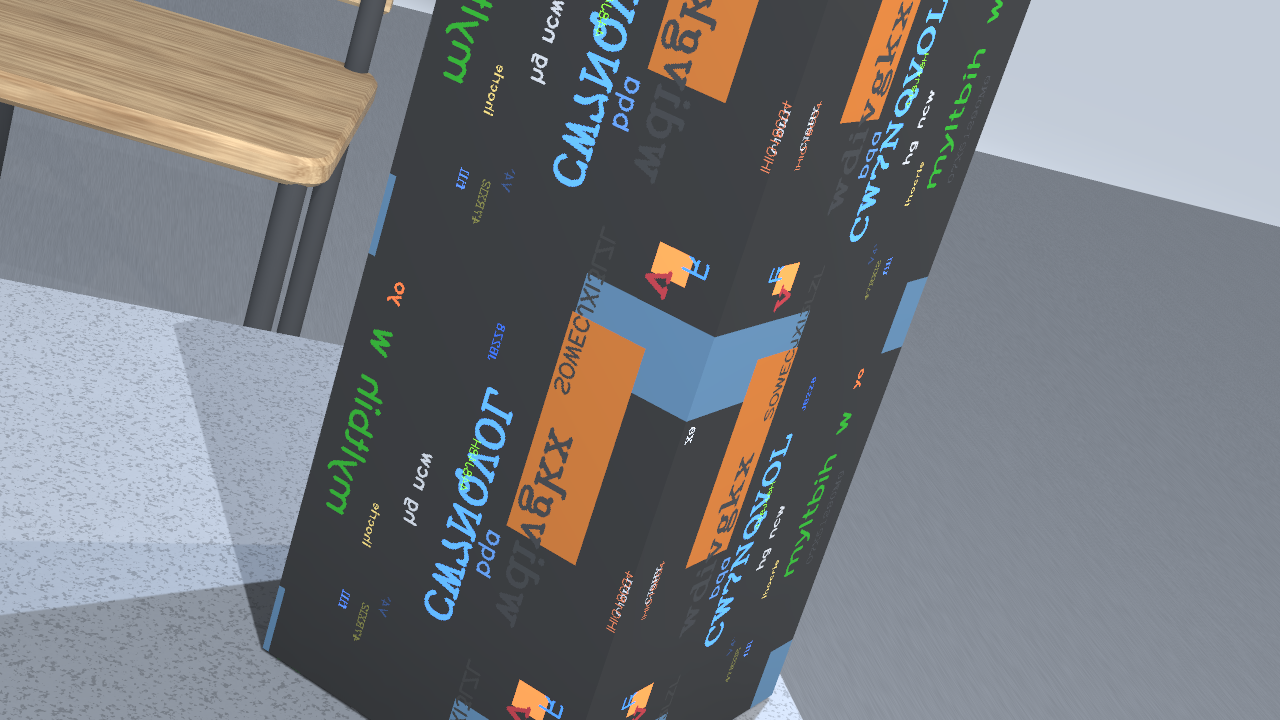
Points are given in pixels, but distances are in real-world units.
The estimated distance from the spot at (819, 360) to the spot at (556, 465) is 59 mm.
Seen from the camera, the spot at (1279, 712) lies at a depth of 2543 mm.
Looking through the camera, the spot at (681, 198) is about 340 mm away.
